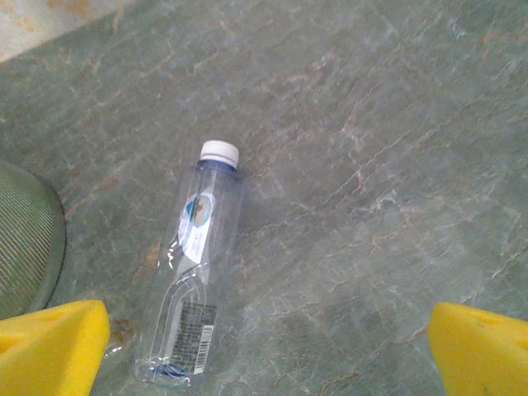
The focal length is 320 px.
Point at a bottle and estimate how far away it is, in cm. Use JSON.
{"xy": [182, 311], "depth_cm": 21.4}
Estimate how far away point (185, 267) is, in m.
0.232
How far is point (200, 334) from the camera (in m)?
0.216
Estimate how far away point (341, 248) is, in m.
0.256
